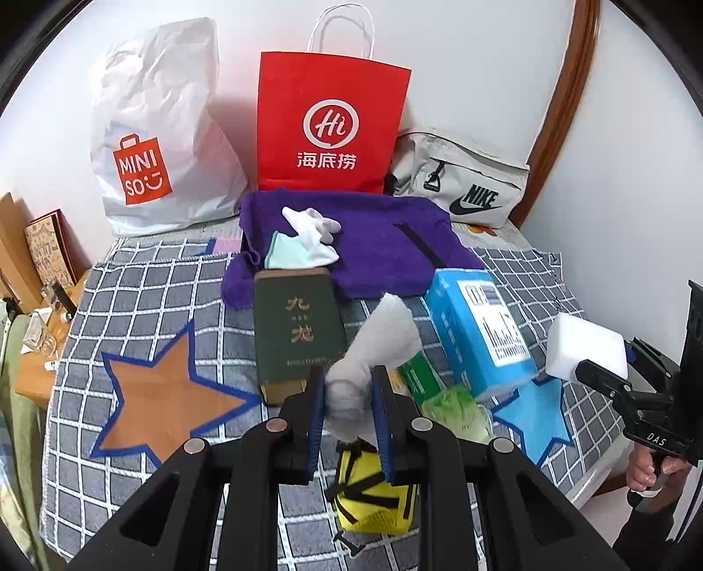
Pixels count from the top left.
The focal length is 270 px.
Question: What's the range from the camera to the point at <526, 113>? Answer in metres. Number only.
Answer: 0.458

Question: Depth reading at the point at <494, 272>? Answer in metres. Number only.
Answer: 0.426

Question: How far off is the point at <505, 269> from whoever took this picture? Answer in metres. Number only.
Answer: 0.460

